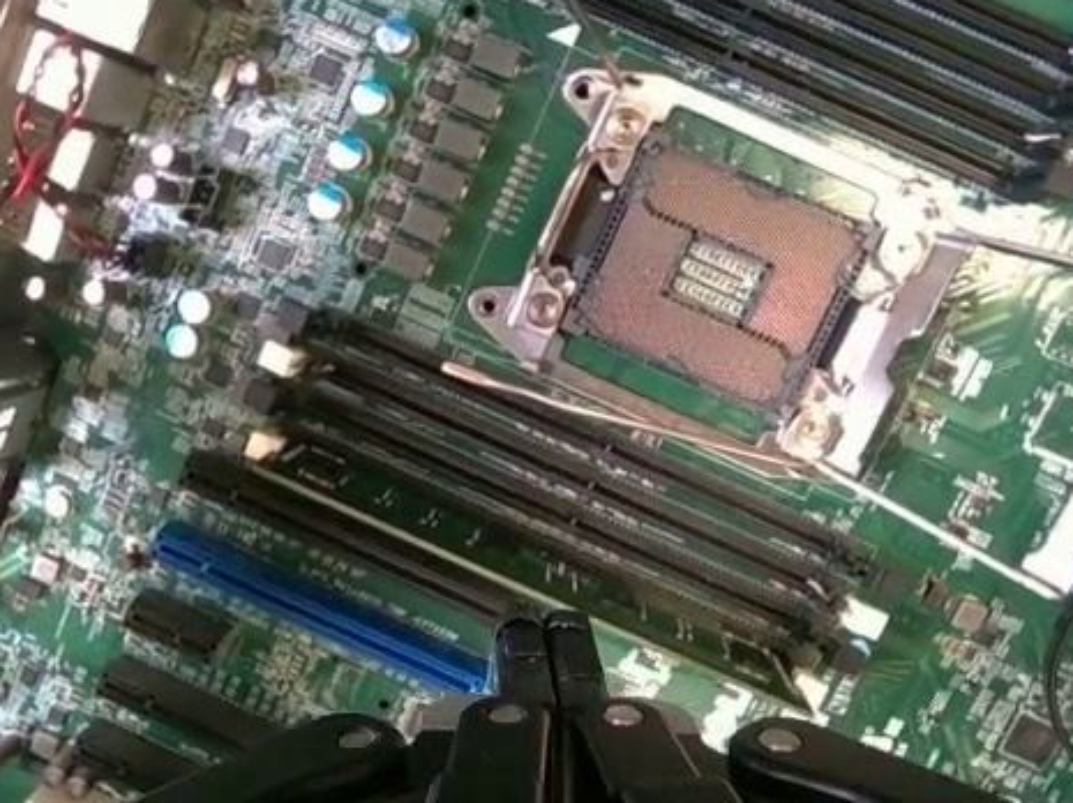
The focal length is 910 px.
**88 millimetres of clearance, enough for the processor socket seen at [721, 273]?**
Yes.

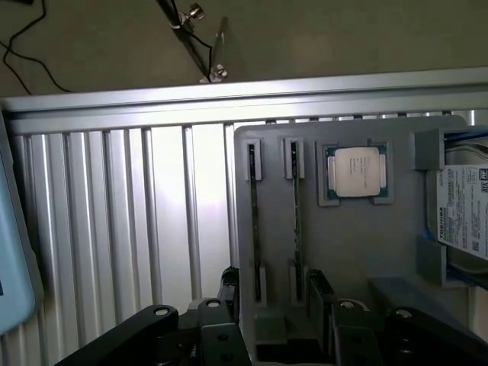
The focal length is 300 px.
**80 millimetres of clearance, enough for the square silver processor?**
Yes.

